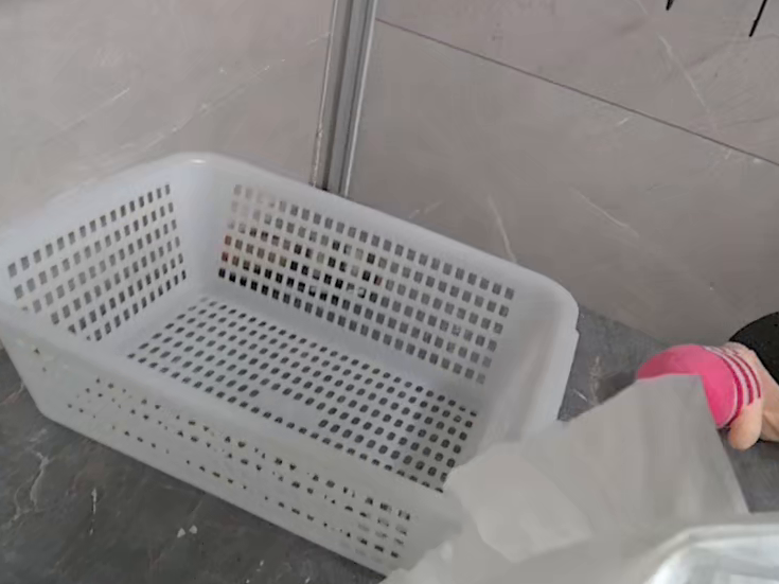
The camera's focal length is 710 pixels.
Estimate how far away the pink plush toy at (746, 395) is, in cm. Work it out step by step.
Actual size ≈ 9.9 cm
Endpoints: (740, 331), (752, 445)
Size in the image = √((752 − 740)² + (445 − 331)²) = 115 px
Distance from the camera = focal length × actual size ÷ size in the image = 710 × 9.9 ÷ 115 = 61.1 cm
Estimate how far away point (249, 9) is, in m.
0.694
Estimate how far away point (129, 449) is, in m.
0.447
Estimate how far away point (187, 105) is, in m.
0.666
